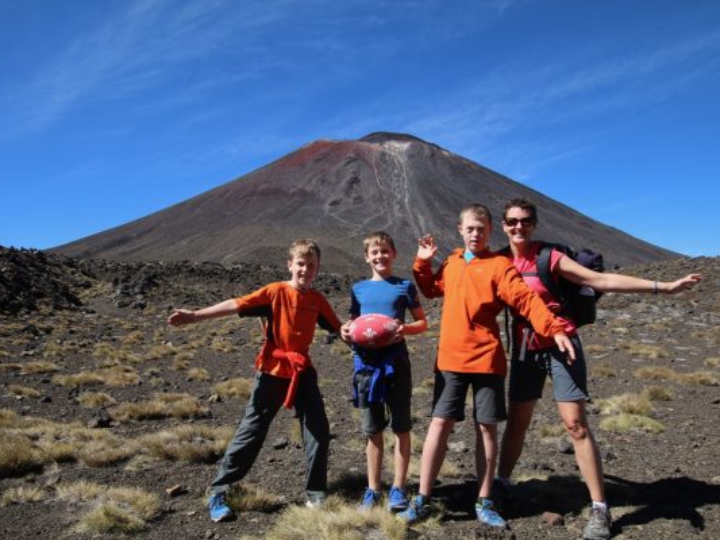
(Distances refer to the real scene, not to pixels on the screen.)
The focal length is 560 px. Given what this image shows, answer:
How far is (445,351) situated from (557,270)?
0.78 metres

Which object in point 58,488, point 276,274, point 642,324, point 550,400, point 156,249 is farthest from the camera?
point 156,249

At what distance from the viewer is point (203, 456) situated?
188 inches

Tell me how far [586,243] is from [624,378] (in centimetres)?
7634

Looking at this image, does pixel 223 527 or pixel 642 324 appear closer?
pixel 223 527

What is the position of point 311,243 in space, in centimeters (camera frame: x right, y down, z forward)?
(-31, -17, 352)

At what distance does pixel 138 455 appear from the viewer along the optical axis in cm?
487

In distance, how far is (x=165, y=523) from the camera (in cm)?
341

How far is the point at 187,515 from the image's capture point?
3.52 meters

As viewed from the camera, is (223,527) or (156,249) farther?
(156,249)

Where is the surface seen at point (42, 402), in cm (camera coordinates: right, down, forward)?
(-450, 189, 779)

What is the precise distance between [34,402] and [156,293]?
765 inches

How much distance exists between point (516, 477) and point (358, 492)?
121 cm

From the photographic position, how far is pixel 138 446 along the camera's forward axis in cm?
510

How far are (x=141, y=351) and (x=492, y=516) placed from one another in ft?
40.6

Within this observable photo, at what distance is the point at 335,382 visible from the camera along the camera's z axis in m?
9.45

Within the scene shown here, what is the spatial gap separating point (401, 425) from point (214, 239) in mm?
69392

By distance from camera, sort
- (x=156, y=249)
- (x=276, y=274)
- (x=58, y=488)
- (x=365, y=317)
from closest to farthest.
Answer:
(x=365, y=317)
(x=58, y=488)
(x=276, y=274)
(x=156, y=249)

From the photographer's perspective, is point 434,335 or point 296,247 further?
point 434,335

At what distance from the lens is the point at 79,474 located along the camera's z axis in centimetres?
438

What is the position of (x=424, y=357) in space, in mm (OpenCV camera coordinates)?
(1457, 1964, 12549)

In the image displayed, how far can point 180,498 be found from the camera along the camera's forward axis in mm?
3842

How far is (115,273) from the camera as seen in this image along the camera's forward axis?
106 ft
